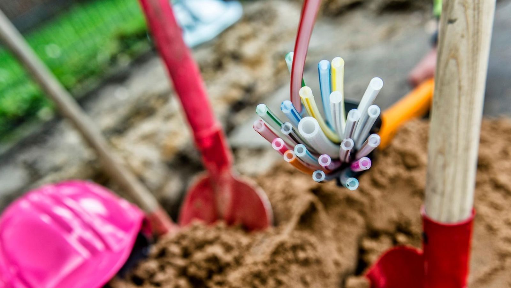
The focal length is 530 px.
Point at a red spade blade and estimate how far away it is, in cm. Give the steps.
Pixel: (239, 210)
Edges: (184, 201), (270, 208)
Apparent span = sqrt((270 - 184)**2 + (208 - 201)**2) = 86 px
Real span ~ 17.0 cm
Depth = focal length * real span / apparent span = 530 * 17.0 / 86 = 104.8 cm
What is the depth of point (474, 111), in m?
0.574
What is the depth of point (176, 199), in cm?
120.6
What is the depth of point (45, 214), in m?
0.844
